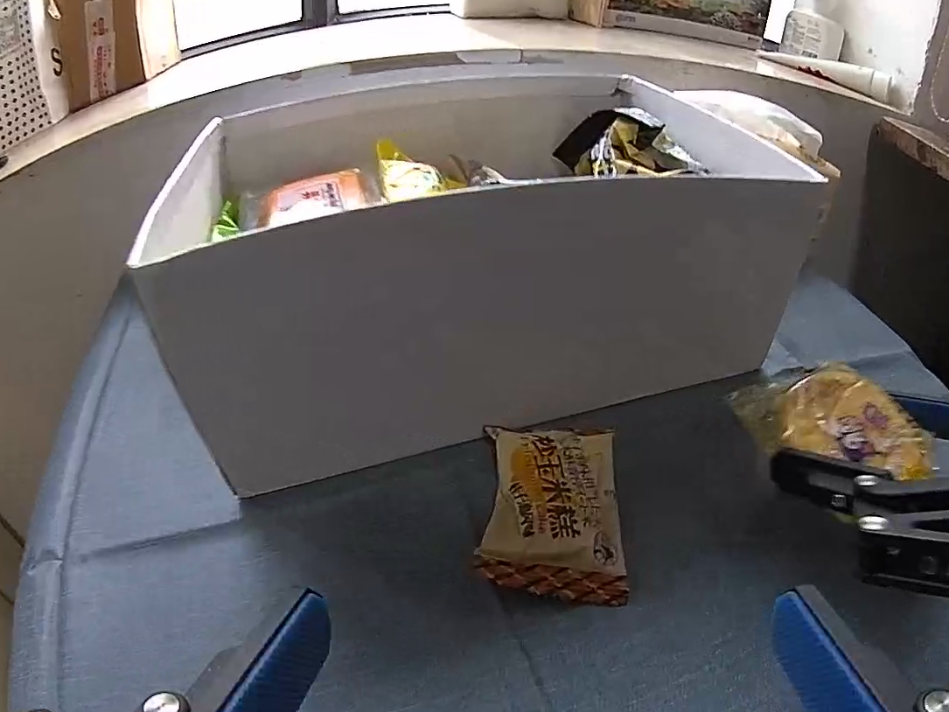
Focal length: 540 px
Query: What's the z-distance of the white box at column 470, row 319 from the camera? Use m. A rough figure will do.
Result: About 0.19 metres.
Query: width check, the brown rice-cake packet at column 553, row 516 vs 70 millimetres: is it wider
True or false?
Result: False.
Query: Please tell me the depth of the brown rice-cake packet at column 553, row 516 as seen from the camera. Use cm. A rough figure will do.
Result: About 20 centimetres.
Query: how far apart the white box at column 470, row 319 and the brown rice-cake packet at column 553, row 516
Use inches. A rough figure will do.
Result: About 3 inches.
